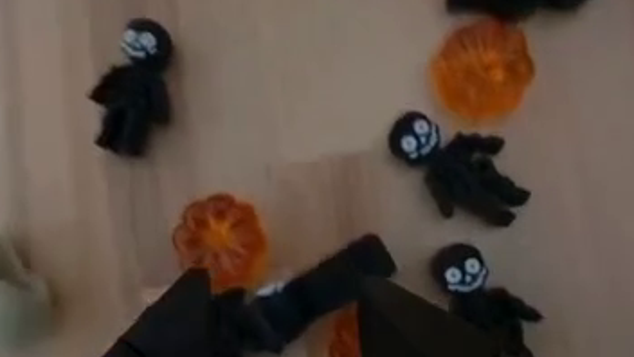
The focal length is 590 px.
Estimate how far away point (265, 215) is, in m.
0.15
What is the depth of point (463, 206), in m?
0.14
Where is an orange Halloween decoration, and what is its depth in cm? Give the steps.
Location: (483, 64)
Edges: (434, 87), (530, 55)
Span in the image = √((530 - 434)² + (87 - 55)²) = 101 px
True span ≈ 2.4 cm
Depth = focal length · true span / span in the image = 590 · 2.4 / 101 = 14.0 cm
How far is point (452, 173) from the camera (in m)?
0.14
